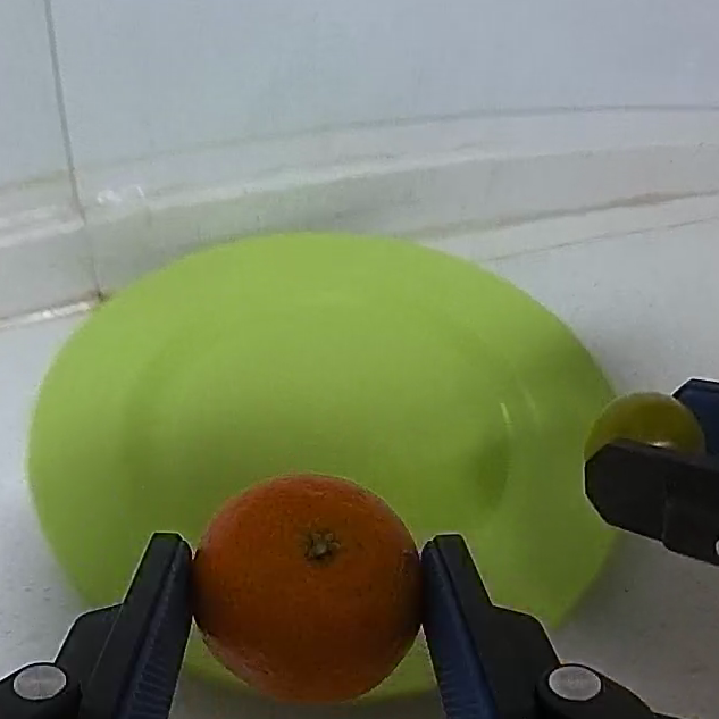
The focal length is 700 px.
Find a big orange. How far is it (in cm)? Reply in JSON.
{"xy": [303, 565], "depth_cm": 10.0}
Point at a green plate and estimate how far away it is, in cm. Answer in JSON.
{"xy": [385, 365], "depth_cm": 28.7}
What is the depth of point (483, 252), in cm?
36.1
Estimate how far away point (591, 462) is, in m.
0.131
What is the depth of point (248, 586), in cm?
10.0
